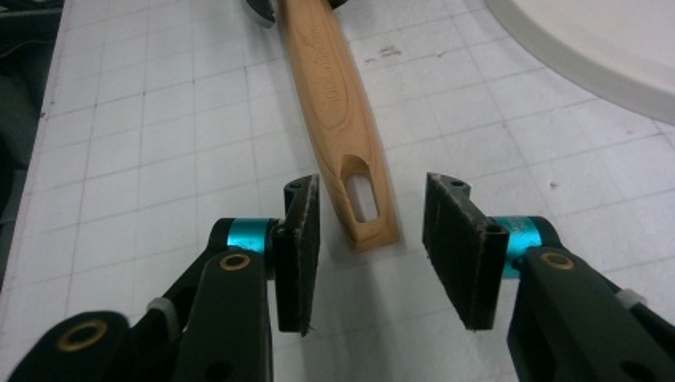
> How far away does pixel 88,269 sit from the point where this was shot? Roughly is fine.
12 centimeters or so.
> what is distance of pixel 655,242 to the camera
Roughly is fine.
That's 10 centimeters.
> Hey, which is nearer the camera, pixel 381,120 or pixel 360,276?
pixel 360,276
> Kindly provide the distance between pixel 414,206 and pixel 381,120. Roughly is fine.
It comes to 4 centimeters.
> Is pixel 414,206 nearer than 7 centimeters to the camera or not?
No
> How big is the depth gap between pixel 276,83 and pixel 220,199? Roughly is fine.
Approximately 2 centimeters.
